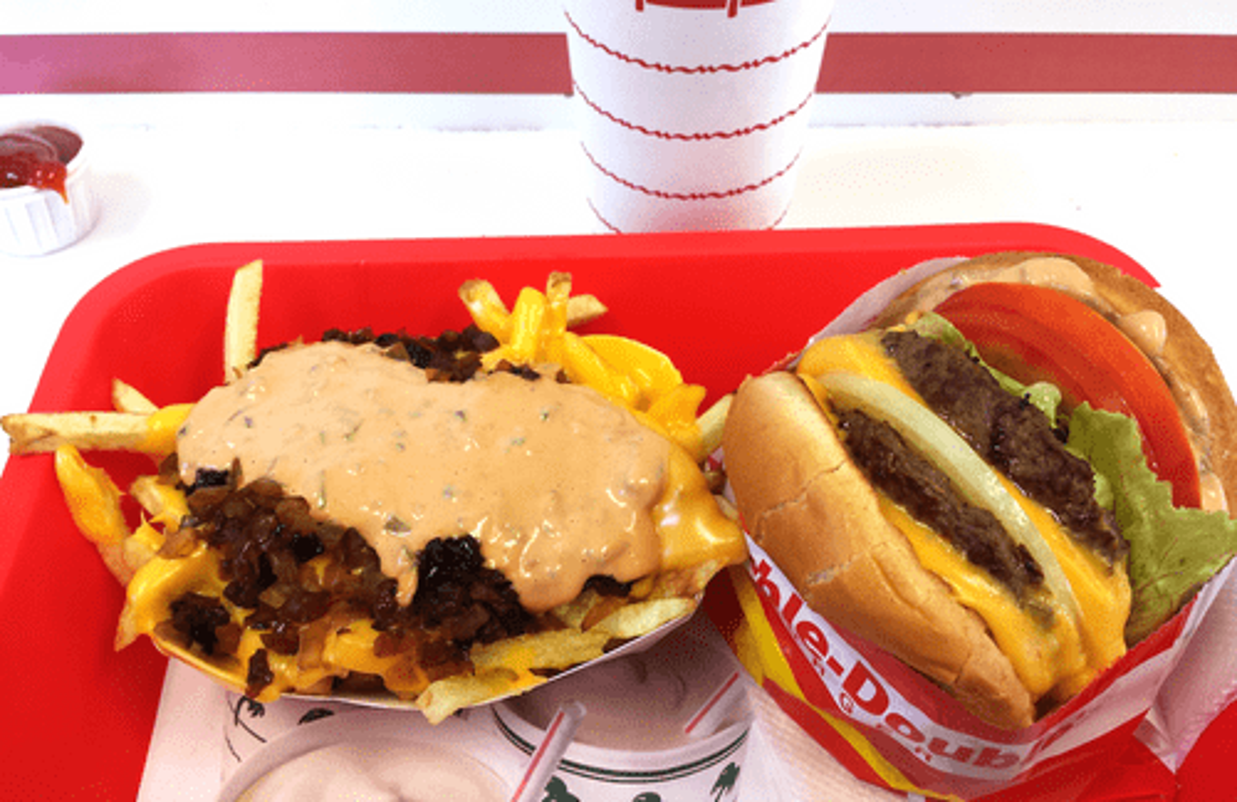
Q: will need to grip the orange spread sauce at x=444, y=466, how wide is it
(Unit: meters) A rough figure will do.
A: 0.06 m or so.
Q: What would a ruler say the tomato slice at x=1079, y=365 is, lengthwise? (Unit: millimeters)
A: Roughly 72 mm.
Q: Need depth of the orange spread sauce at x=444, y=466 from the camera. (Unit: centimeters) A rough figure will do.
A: That's 35 cm.
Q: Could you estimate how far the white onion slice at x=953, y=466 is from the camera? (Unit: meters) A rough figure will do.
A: Close to 0.31 m.
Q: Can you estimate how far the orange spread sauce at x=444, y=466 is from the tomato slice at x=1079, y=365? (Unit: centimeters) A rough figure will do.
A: About 16 cm apart.
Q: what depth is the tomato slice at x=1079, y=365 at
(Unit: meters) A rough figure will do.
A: I'd estimate 0.33 m.
